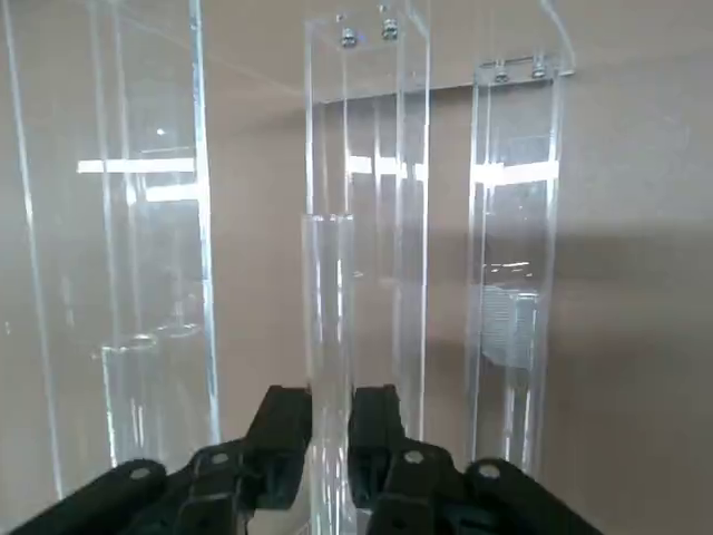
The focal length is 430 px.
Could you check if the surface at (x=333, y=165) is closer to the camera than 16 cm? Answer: no
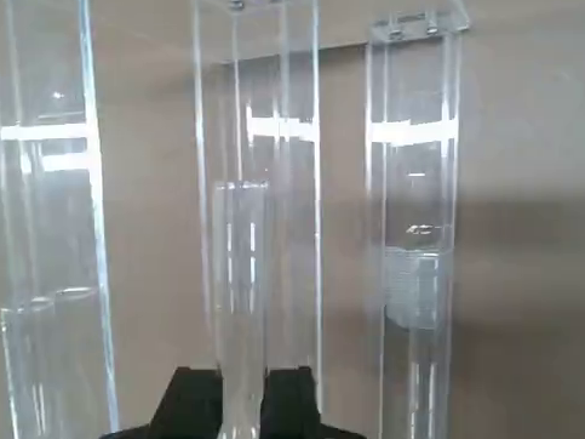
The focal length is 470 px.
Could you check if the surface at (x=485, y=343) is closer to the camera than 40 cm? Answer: yes
